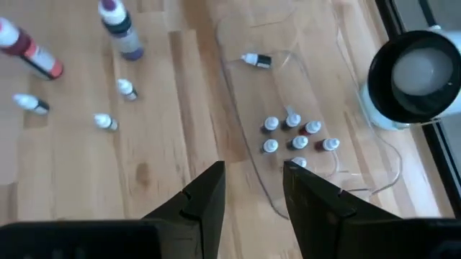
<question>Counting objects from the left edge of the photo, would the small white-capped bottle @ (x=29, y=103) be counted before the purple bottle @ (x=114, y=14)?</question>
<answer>Yes.</answer>
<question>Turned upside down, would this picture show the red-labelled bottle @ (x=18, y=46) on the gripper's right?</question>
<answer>Yes.</answer>
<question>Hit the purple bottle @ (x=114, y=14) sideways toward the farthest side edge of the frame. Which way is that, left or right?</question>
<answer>Right.</answer>
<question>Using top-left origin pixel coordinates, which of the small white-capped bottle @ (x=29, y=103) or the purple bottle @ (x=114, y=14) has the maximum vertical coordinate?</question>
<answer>The small white-capped bottle.</answer>
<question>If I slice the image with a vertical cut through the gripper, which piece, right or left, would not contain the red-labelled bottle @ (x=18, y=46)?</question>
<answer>Right.</answer>
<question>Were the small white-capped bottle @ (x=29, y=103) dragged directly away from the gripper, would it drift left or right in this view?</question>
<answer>Left.</answer>
